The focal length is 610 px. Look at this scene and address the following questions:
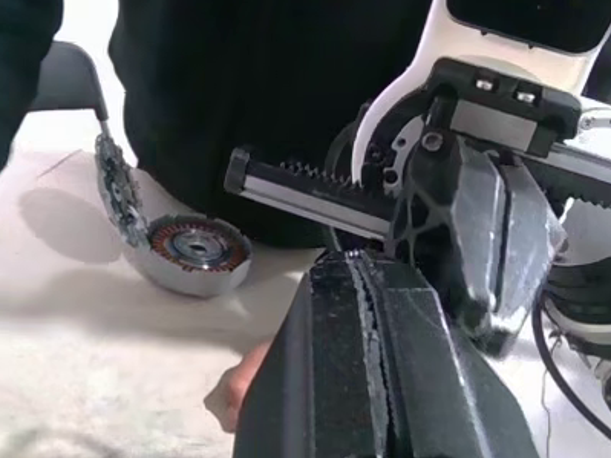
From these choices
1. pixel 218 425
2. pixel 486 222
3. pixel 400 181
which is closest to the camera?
pixel 486 222

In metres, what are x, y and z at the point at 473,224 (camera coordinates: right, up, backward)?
(0.030, 0.001, -0.106)

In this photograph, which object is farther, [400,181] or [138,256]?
[138,256]

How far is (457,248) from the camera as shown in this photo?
0.10m

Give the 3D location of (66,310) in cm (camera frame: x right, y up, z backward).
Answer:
(-16.4, -5.6, -41.5)

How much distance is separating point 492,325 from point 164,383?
326 mm

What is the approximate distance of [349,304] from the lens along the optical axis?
0.249ft

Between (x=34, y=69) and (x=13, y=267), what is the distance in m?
0.17

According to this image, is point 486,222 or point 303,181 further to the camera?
point 303,181

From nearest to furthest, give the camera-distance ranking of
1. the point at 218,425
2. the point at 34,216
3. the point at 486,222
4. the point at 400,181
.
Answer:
1. the point at 486,222
2. the point at 400,181
3. the point at 218,425
4. the point at 34,216

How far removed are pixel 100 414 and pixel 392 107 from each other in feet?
0.91

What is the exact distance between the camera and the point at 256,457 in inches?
2.44

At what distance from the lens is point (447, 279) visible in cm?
9.7

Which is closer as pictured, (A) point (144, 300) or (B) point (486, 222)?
(B) point (486, 222)

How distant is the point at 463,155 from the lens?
0.414ft

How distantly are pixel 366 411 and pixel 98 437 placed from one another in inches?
12.32

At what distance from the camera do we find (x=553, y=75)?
0.459 feet

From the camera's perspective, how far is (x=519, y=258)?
10.5 centimetres

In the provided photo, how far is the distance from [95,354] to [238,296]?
13.1 centimetres

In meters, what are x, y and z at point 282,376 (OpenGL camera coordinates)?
(-0.003, -0.016, -0.067)

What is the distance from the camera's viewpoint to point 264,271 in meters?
0.53

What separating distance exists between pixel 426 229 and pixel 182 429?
28.6 cm

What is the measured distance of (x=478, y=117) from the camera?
137 millimetres
